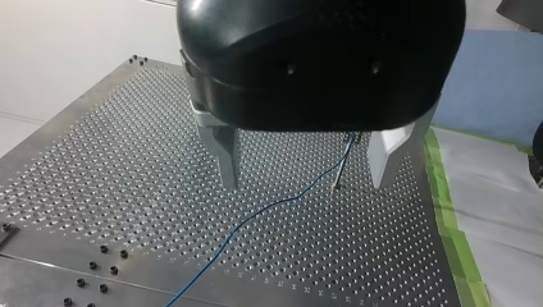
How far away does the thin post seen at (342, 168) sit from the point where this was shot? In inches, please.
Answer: 29.6
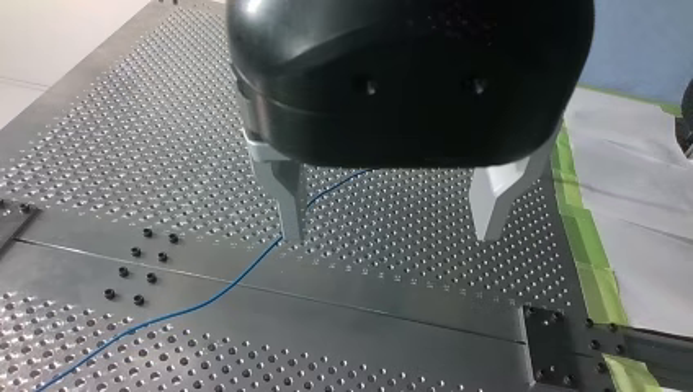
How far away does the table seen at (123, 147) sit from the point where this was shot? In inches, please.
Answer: 26.8
